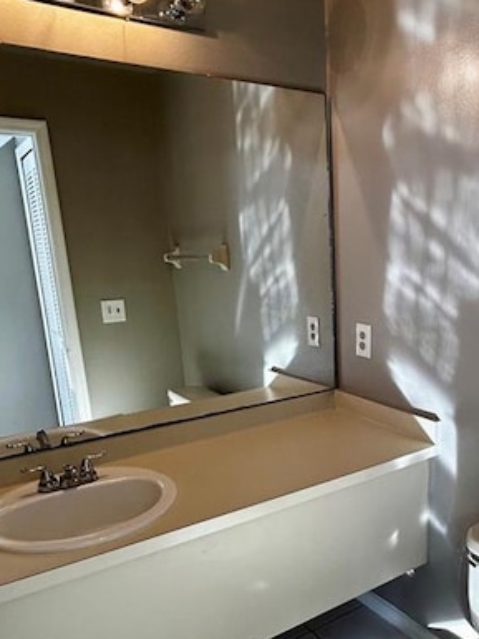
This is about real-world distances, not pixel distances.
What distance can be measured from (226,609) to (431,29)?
63.5 inches

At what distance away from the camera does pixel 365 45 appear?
185 cm

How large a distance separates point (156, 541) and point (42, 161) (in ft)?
3.43

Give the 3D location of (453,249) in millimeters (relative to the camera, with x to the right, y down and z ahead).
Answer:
(600, -190, 1583)

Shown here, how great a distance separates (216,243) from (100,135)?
0.44m

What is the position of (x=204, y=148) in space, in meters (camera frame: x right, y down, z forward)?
(-0.08, -0.51, 1.94)

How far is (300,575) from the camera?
1.54 meters

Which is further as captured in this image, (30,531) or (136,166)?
(136,166)

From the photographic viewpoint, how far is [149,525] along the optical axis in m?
1.35

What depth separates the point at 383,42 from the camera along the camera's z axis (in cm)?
178

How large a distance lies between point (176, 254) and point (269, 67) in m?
0.65

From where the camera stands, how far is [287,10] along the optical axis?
196cm

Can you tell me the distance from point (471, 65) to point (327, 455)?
1.11 m

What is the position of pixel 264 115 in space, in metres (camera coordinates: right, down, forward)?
(0.10, -0.63, 1.99)

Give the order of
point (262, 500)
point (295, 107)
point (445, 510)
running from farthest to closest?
1. point (295, 107)
2. point (445, 510)
3. point (262, 500)

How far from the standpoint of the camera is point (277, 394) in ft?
6.82

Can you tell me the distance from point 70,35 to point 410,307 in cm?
115

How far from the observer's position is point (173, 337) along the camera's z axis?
75.4 inches

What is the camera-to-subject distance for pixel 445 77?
1577 millimetres

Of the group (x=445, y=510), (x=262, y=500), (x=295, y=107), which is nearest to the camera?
(x=262, y=500)

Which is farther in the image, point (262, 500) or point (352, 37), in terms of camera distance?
point (352, 37)

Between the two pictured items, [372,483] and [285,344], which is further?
[285,344]

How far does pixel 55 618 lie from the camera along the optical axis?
4.09 ft
